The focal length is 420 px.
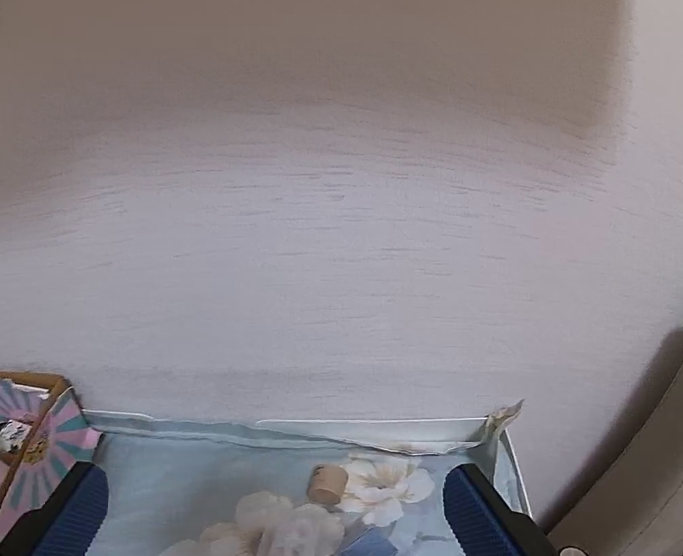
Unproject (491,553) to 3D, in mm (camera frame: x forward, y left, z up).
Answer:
(76, -37, -59)

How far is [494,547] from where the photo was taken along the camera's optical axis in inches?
2.96

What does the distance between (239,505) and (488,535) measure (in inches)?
13.76

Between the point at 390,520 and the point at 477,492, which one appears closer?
the point at 477,492

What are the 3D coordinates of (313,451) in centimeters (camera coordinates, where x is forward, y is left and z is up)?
(41.6, 2.7, -18.2)

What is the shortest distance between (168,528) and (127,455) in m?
0.11

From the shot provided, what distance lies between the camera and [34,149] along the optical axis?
244mm

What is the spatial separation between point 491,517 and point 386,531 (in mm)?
316

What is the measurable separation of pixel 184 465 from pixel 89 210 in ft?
0.92

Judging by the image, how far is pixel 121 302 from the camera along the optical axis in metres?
0.33

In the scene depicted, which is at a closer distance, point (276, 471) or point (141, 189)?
point (141, 189)

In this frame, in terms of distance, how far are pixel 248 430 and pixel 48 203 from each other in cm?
31.2

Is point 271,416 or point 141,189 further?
point 271,416

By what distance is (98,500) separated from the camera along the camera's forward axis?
8.2 centimetres

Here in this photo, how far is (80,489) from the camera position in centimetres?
7.5

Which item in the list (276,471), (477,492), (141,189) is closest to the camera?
(477,492)

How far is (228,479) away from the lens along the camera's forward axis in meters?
0.38

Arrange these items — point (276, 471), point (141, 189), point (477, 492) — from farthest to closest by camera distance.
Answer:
point (276, 471) > point (141, 189) > point (477, 492)

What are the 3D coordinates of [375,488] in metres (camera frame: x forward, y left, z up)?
(0.379, -0.040, -0.205)

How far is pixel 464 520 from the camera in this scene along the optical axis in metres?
0.09

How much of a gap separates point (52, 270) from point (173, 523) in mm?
268

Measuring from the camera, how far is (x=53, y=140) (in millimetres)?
247

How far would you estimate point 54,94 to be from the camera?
23.1 cm
